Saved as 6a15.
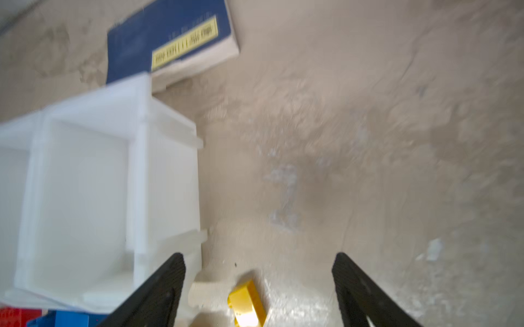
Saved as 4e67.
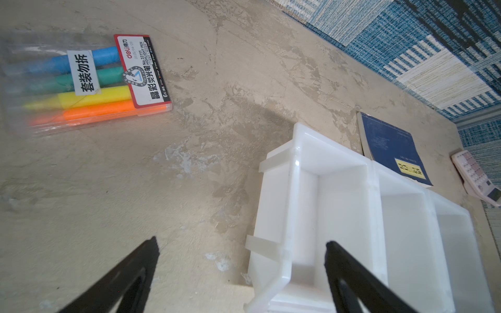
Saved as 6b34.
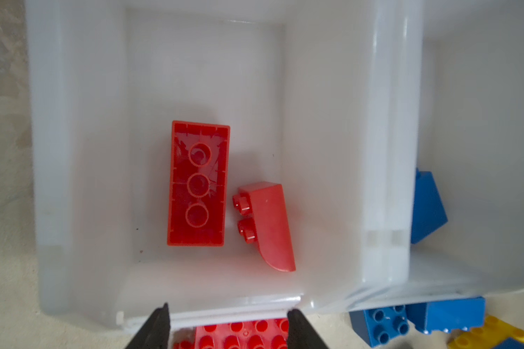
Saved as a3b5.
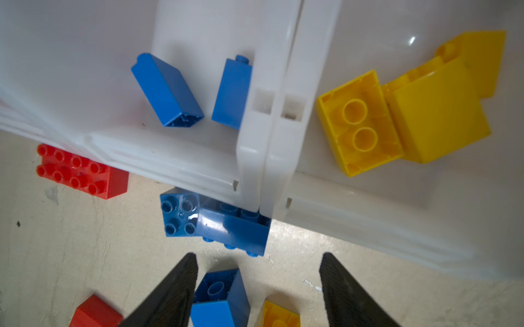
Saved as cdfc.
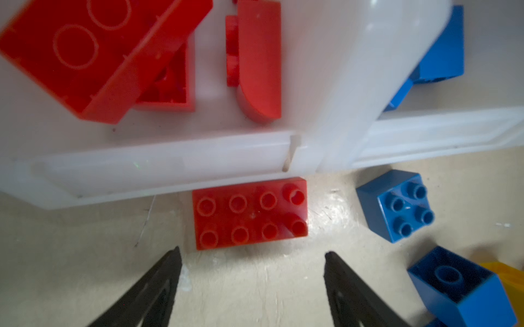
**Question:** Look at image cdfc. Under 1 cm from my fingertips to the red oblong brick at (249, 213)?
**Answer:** nope

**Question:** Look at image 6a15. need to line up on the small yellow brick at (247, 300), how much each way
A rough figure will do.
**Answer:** left: 1 cm and down: 8 cm

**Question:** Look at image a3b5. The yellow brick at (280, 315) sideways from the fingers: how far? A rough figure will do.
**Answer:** right: 2 cm

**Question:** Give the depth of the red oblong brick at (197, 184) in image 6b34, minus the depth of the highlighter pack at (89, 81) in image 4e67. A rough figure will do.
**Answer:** -5 cm

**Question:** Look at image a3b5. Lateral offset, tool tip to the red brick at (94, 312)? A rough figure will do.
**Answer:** left: 16 cm

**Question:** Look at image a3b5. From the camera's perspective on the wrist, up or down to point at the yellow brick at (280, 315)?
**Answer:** down

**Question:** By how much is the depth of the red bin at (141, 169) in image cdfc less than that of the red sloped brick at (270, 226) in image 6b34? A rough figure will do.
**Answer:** 6 cm

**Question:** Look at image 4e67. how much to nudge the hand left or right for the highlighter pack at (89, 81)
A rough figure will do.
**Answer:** left: 15 cm

